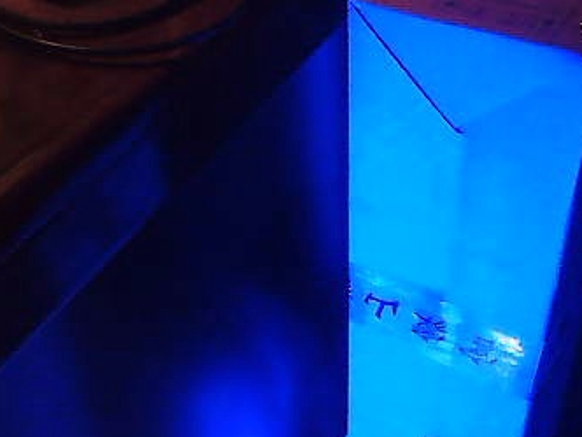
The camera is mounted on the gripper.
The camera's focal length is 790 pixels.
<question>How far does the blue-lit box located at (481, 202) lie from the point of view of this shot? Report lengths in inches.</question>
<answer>14.6 inches.</answer>
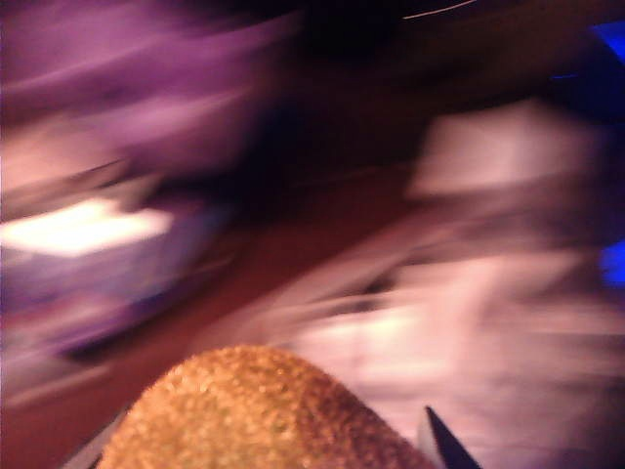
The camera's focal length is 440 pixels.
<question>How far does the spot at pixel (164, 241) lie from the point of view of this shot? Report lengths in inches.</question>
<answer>11.6 inches.</answer>
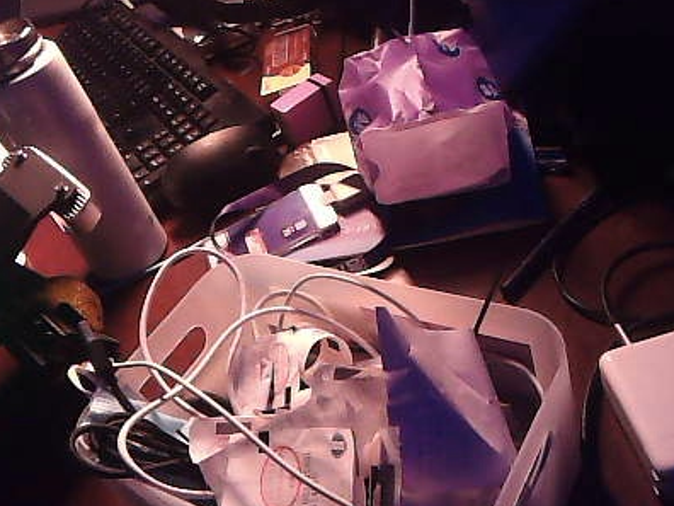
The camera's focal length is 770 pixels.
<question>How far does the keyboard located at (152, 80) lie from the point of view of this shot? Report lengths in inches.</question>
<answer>31.9 inches.</answer>
